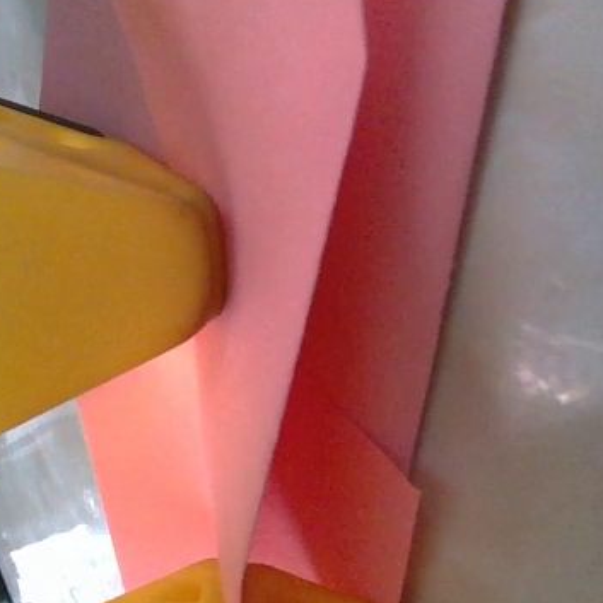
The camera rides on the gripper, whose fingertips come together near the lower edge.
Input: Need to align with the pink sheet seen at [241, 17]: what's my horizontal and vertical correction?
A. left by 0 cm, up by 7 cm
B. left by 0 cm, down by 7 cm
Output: A
